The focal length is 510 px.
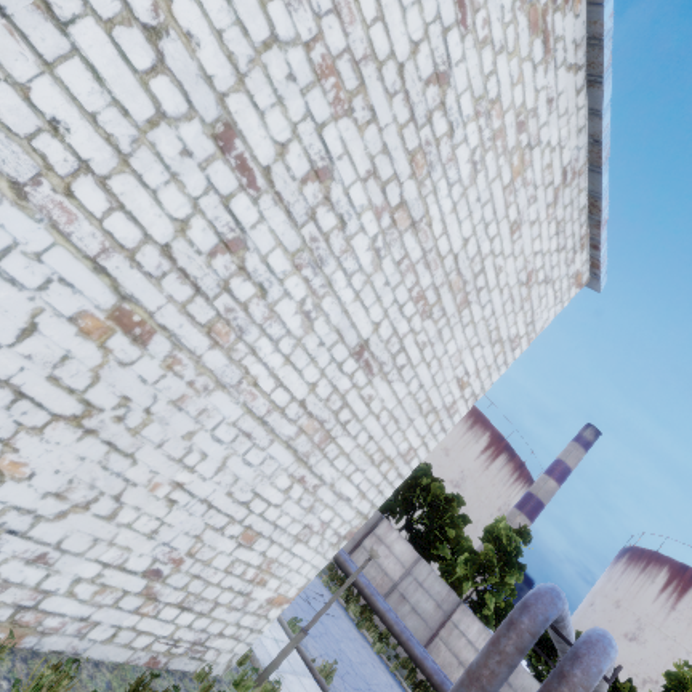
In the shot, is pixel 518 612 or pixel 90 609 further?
pixel 518 612

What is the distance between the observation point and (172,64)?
4300mm

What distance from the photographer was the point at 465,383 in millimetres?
10218

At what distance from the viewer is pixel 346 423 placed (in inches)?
330

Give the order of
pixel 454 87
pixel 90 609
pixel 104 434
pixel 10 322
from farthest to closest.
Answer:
pixel 90 609
pixel 454 87
pixel 104 434
pixel 10 322

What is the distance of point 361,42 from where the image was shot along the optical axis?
16.9 ft

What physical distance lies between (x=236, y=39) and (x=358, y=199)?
2.26 meters

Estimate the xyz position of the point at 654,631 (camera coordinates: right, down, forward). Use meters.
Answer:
(44.76, 41.08, 73.28)

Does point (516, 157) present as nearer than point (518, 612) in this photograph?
Yes

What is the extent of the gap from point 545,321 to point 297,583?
7370 mm

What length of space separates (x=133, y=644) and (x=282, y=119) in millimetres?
7414

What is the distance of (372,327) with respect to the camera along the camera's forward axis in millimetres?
7587

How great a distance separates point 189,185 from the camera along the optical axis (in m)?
4.91

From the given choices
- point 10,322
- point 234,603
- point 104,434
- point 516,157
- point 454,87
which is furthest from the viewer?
point 234,603

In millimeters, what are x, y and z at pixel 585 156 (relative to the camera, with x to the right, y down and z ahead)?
(4427, -3502, 8839)

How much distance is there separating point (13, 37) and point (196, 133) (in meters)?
1.43

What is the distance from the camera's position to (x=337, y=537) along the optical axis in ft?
32.9

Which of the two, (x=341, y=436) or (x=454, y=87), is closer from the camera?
(x=454, y=87)

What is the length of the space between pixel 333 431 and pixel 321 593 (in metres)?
15.2

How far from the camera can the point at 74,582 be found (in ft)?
21.7

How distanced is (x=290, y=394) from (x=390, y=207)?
2.89 meters

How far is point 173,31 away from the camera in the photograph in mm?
4177

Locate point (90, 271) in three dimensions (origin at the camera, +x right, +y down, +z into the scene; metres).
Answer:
(-2.27, -0.69, 4.81)
